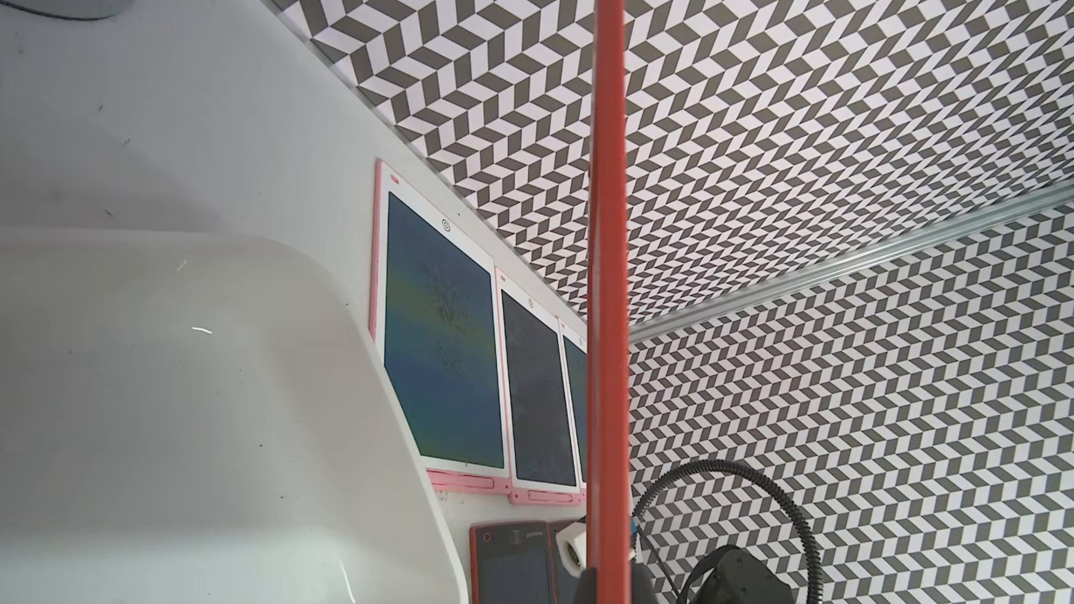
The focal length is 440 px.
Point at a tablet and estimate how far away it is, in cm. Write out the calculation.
Location: (433, 290)
Endpoints: (424, 199), (447, 489)
Size in the image = √((447 - 424)² + (489 - 199)²) = 291 px
Actual size ≈ 30.0 cm
Distance = focal length × actual size / size in the image = 440 × 30.0 / 291 = 45.4 cm
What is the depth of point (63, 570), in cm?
17.7
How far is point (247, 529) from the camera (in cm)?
24.3
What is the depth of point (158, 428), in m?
0.220
